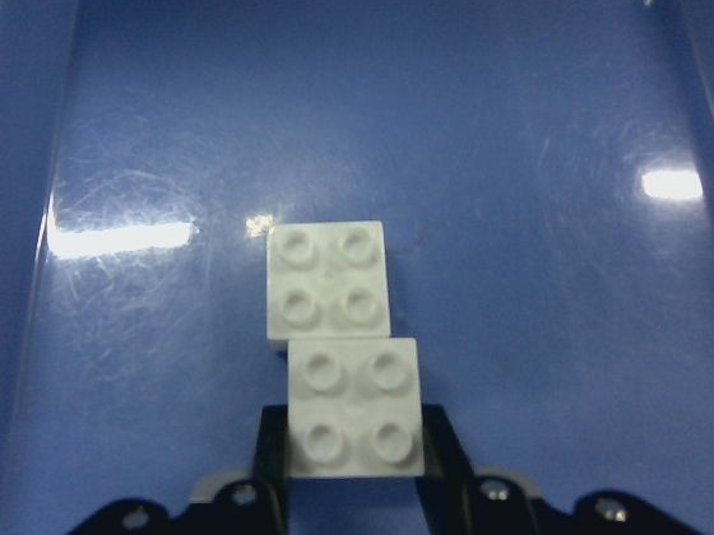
Camera frame vertical offset sign from the tool axis for the block seen at (355, 410):
Up.
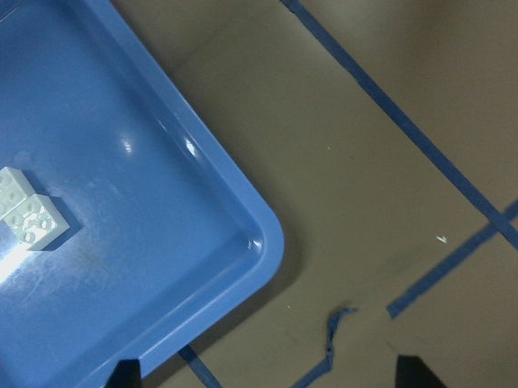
Camera frame vertical offset sign from the tool axis for the block seen at (8, 188):
Up.
